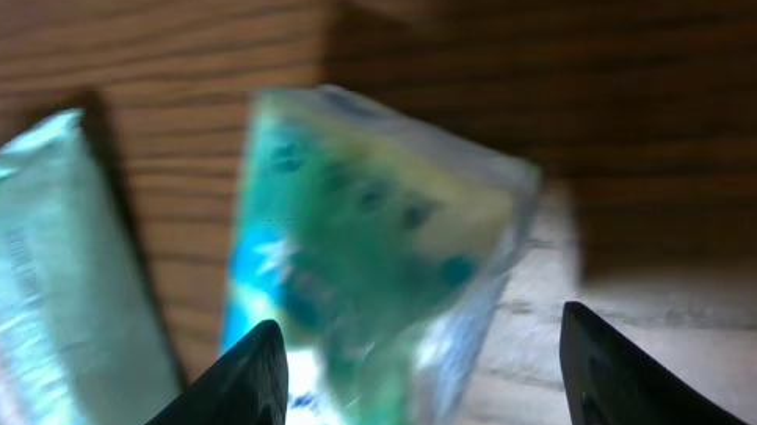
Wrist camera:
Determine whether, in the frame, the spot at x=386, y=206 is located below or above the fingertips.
above

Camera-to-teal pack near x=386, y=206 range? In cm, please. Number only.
8.9

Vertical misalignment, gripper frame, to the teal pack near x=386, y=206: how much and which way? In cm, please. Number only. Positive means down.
-2.8

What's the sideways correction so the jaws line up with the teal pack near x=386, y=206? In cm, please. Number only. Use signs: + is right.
-0.4

